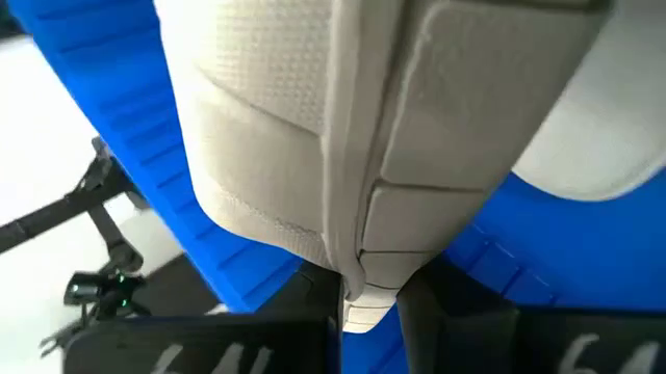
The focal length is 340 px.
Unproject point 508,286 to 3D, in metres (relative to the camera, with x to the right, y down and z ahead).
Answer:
(0.143, 0.083, 0.285)

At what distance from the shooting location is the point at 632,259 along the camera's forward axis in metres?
0.215

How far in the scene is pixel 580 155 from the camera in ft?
0.582

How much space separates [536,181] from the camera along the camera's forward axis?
0.654ft

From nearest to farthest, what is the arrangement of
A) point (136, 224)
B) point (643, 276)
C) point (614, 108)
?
point (614, 108) → point (643, 276) → point (136, 224)

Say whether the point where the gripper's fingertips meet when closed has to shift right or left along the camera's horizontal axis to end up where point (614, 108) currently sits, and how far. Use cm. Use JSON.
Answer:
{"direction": "right", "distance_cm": 12.4}

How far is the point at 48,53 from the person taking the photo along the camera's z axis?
1.012ft

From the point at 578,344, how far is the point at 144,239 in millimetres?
3190

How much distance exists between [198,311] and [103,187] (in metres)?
1.879

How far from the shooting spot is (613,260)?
224 millimetres

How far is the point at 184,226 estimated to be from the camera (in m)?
0.276

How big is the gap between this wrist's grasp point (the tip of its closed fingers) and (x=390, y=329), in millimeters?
162

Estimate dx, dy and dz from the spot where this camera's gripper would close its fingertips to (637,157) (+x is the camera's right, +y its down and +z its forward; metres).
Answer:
(0.135, -0.034, 0.054)

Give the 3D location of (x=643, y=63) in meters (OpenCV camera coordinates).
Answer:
(0.138, -0.056, 0.152)

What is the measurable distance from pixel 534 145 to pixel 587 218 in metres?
0.077

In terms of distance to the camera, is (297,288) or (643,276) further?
(643,276)

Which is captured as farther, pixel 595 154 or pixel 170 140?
pixel 170 140

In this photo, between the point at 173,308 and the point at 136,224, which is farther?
the point at 136,224

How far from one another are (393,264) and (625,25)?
6.39 inches

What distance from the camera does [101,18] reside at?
1.041 ft

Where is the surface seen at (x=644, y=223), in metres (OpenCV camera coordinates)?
(0.182, 0.021, 0.199)

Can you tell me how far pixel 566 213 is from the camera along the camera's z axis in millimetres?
233

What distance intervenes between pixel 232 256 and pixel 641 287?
0.932 feet

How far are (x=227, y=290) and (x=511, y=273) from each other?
0.234 m

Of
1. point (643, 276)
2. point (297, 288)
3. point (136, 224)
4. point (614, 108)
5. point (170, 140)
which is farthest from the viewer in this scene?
point (136, 224)

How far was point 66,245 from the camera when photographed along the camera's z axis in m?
2.501

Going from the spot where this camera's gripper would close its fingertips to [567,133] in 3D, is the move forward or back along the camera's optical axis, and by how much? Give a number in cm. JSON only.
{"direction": "forward", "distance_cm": 6.8}
